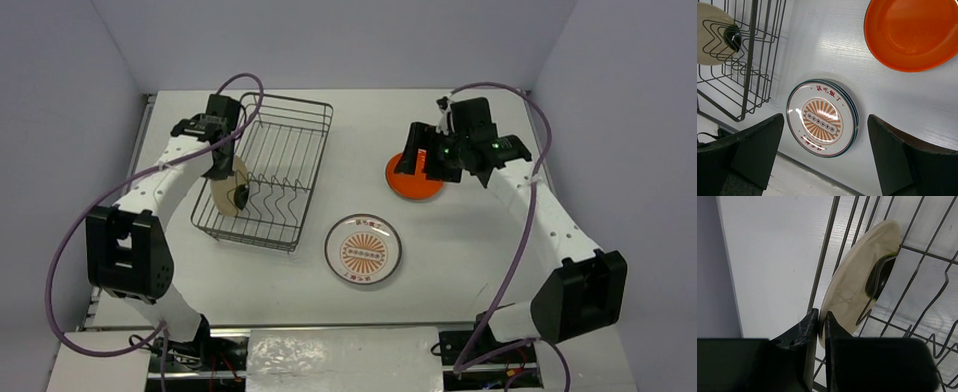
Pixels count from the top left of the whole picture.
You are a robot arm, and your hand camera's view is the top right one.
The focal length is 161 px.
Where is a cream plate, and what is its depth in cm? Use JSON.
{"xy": [711, 36], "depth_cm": 38.6}
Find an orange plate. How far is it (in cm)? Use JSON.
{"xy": [912, 32], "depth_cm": 25.4}
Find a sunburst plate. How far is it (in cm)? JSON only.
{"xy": [821, 118], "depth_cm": 36.3}
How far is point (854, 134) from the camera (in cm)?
32.2
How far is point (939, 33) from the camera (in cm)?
23.8
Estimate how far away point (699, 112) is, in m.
0.678
